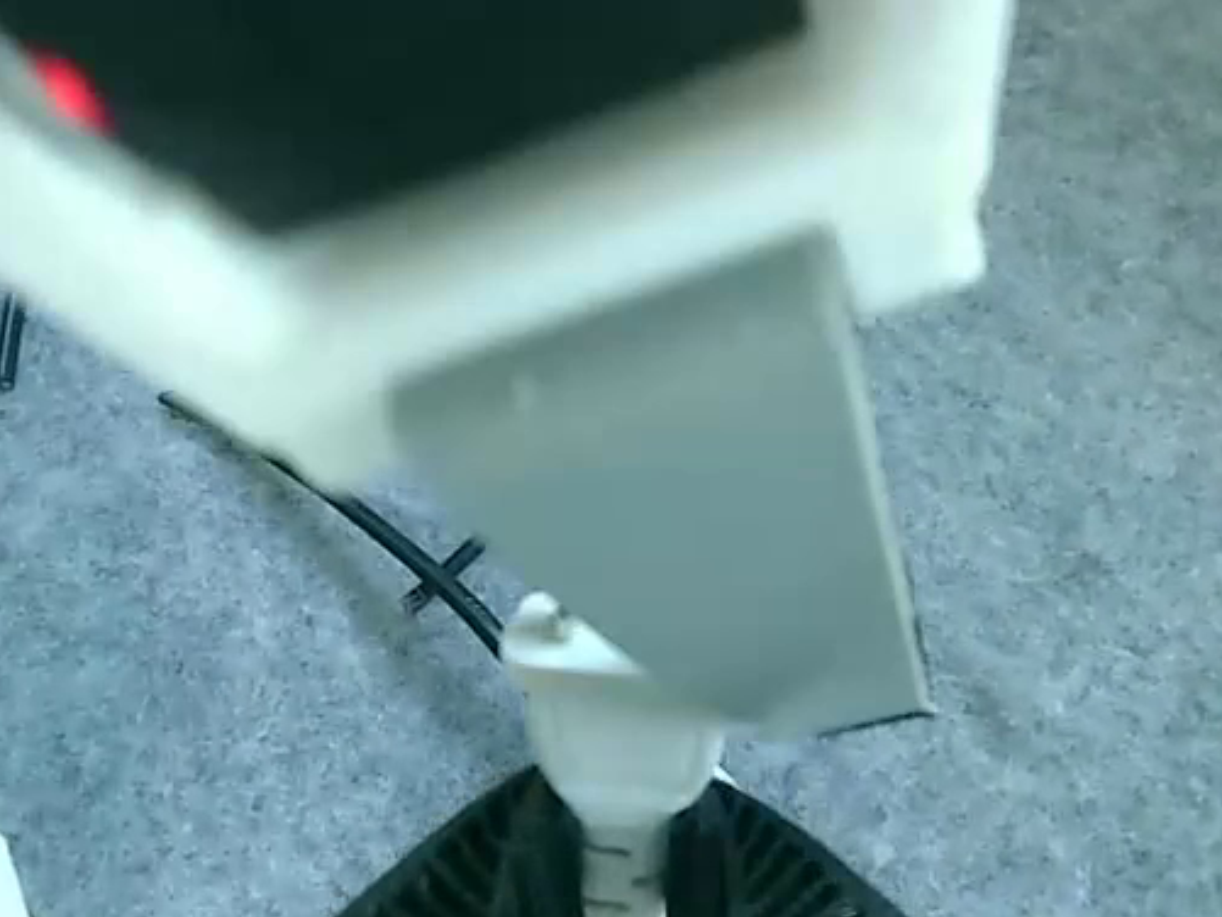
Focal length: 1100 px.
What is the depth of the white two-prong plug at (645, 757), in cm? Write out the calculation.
Actual span ≈ 1.9 cm
Edge pixels: (549, 784), (723, 736)
Span in the image = sqrt((723 - 549)^2 + (784 - 736)^2) = 180 px
Depth = focal length * actual span / span in the image = 1100 * 1.9 / 180 = 11.6 cm
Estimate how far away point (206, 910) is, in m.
0.201
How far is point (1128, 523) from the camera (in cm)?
24.2
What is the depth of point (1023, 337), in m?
0.261
